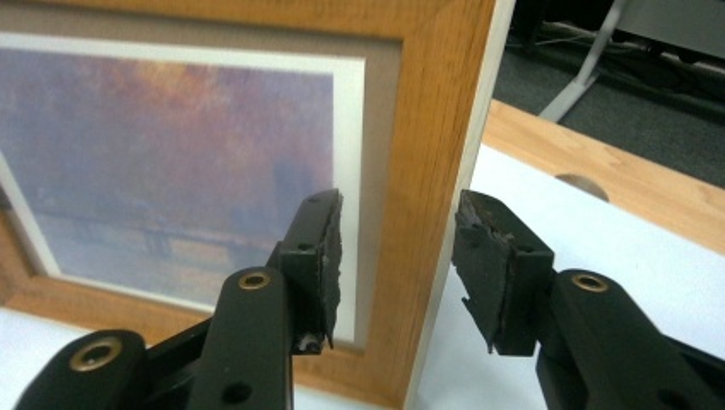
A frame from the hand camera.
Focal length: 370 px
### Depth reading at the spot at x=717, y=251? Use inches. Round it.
11

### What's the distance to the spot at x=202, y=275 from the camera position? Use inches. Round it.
7

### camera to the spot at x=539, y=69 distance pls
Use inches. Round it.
62

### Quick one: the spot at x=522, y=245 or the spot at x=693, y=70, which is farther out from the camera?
spot at x=693, y=70

